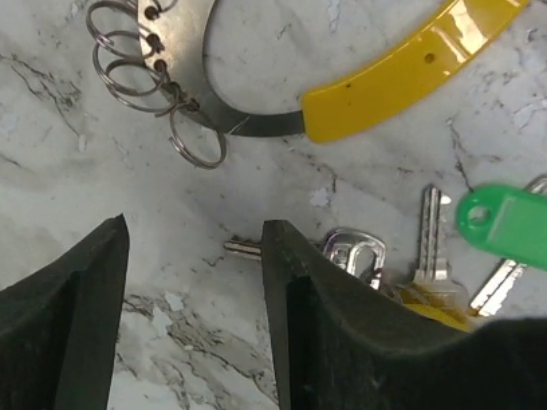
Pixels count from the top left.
Is the spot at (481, 308) nearer to the camera than the spot at (339, 308), or the other way round? the spot at (339, 308)
Next, the distance between the spot at (357, 295) and the spot at (24, 48). Report lengths in cm. 13.7 cm
Length of the straight line joining the spot at (146, 253) and the spot at (481, 308), in cm? 11.6 cm
Distance of the spot at (184, 387) from camera < 32 cm? Answer yes or no. yes
Guess how far the spot at (146, 253) is from the lens. Report lengths in cm. 19.0 cm
